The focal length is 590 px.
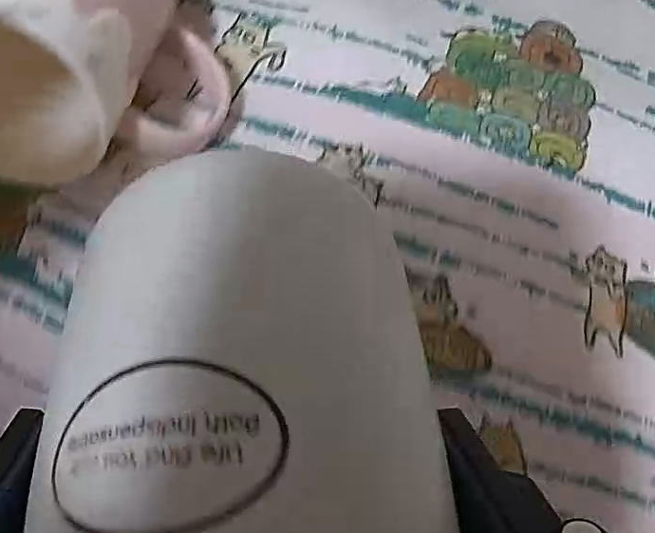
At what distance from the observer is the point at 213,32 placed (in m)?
0.25

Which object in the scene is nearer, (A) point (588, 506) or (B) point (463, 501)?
(B) point (463, 501)

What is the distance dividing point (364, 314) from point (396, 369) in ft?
0.04

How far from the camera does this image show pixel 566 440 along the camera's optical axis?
0.534 feet

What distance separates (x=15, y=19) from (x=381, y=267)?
121mm

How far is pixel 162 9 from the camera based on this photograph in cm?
19.9

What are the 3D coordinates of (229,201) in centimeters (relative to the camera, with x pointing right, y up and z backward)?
(-1.8, 1.2, -10.4)

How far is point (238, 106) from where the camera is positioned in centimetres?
22.9

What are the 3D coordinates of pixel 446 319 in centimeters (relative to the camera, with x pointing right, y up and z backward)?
(3.8, -1.7, -18.3)

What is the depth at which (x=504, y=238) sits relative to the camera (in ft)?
0.67

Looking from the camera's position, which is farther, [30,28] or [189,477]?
[30,28]

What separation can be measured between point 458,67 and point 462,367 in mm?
126

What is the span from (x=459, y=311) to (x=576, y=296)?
46mm

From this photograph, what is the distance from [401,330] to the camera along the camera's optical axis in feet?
0.34

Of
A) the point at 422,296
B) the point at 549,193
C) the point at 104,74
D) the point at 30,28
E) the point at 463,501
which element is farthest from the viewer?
the point at 549,193

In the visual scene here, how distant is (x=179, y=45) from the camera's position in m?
0.22

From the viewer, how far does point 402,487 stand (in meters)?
0.08

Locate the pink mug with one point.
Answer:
(51, 38)
